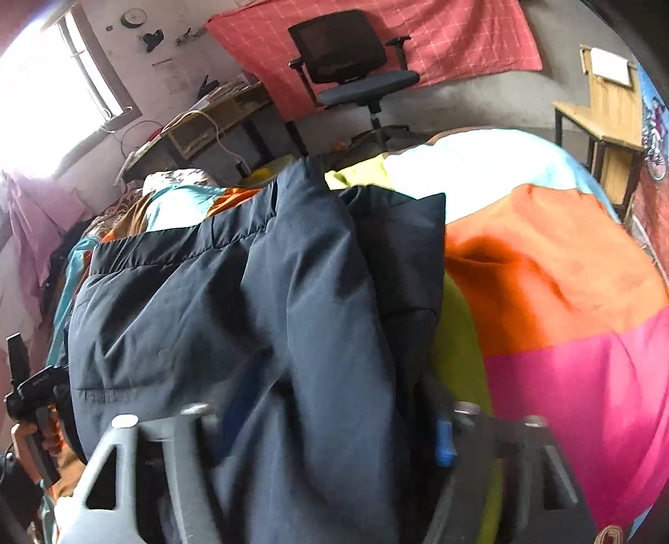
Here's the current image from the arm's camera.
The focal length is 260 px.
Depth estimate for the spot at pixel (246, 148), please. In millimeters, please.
roughly 1562 mm

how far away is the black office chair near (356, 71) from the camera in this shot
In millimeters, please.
roughly 1051 mm

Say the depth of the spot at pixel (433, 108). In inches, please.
roughly 49 in

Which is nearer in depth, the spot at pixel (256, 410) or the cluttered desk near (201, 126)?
the spot at pixel (256, 410)

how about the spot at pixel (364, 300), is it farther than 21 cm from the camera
no

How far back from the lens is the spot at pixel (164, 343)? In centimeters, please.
roughly 12 cm

